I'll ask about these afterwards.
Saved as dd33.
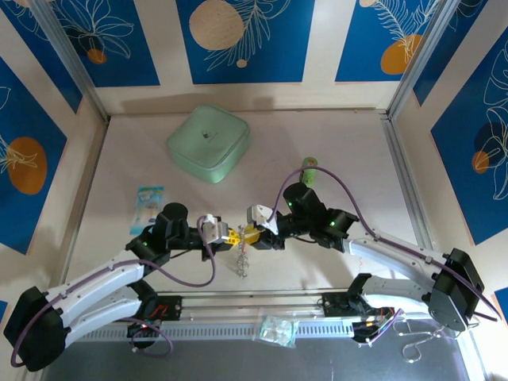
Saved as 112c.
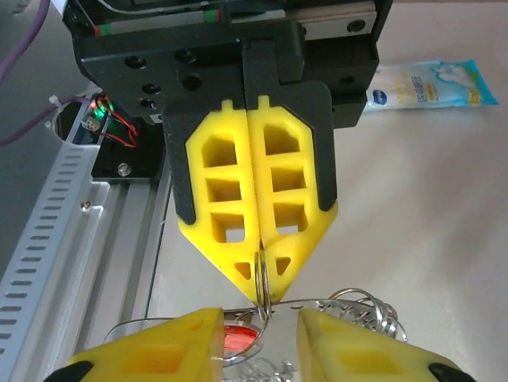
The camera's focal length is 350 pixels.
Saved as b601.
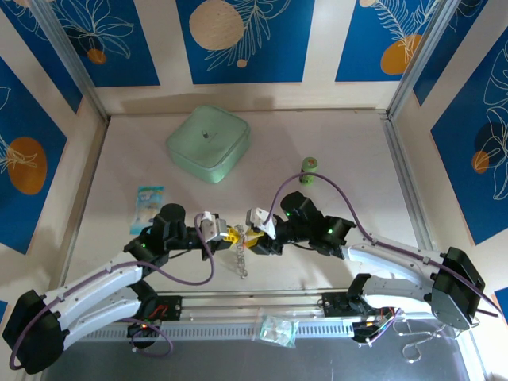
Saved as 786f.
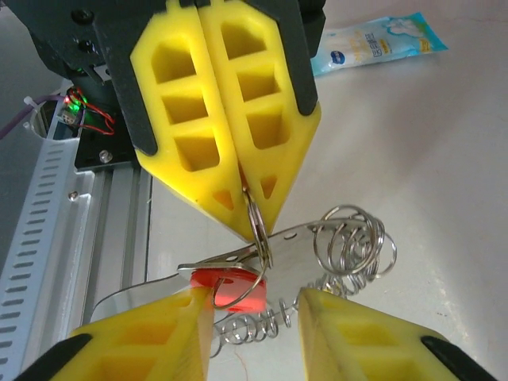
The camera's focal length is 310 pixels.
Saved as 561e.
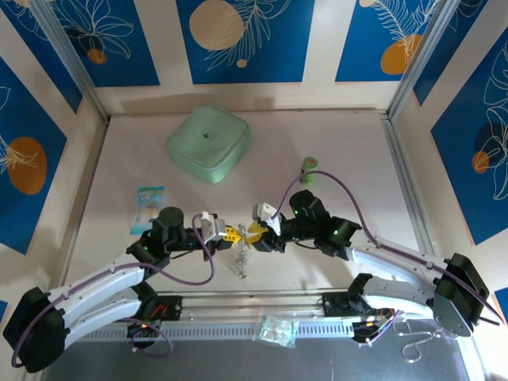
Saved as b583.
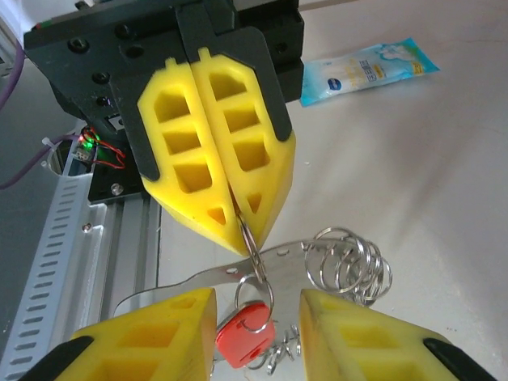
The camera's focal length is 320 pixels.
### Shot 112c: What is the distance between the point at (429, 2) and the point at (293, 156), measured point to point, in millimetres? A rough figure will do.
roughly 610 millimeters

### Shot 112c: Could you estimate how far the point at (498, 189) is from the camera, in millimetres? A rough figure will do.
roughly 342 millimeters

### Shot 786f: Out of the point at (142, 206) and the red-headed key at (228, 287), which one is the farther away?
the point at (142, 206)

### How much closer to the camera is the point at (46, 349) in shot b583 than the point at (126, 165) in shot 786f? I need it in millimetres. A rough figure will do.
62 millimeters

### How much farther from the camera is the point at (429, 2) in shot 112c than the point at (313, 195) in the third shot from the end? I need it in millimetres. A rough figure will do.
271 millimeters

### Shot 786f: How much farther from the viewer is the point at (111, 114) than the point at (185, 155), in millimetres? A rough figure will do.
roughly 257 millimeters

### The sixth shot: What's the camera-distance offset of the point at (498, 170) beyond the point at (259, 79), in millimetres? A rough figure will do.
roughly 209 millimeters

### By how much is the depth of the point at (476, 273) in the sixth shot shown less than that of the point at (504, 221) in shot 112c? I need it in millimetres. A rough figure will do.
64 millimeters

